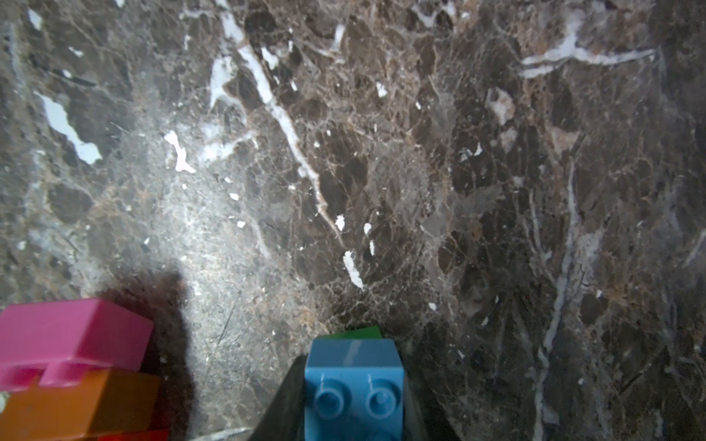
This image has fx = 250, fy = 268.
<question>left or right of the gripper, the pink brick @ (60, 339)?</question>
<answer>left</answer>
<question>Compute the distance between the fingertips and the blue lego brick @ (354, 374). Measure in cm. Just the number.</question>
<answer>1.9</answer>
